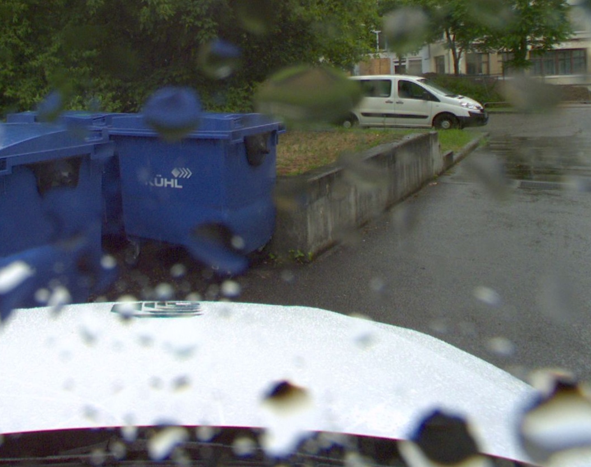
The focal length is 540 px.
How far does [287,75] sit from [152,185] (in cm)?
771

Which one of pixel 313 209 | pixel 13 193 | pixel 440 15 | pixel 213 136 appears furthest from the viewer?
pixel 440 15

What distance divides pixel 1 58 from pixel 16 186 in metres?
5.97

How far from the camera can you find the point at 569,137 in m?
16.6

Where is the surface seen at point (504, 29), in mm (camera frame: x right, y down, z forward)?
(12375, -12353, 35774)

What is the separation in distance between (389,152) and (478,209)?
4.01 feet

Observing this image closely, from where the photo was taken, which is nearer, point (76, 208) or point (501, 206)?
point (76, 208)

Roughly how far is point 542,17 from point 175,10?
2779cm

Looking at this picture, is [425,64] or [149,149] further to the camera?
[425,64]

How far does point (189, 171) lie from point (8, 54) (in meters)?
5.85

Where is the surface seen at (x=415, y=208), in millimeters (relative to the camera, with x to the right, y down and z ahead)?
(1382, -352, 7507)

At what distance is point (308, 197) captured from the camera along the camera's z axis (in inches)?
199

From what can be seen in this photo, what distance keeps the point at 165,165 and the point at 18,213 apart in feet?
5.38

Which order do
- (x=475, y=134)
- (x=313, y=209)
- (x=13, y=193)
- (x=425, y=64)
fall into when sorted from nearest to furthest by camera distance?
(x=13, y=193) → (x=313, y=209) → (x=475, y=134) → (x=425, y=64)

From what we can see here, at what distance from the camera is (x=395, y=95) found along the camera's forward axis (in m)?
18.4

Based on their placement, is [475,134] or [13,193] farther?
[475,134]

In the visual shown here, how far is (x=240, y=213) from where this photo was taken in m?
4.38

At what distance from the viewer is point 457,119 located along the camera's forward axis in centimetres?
1785

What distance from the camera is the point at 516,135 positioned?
16892 millimetres

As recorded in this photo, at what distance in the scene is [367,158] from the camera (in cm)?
650

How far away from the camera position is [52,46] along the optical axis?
7968 mm

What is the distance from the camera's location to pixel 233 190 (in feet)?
13.9

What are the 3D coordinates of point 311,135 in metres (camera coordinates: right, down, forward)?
(0.23, -1.55, 9.21)
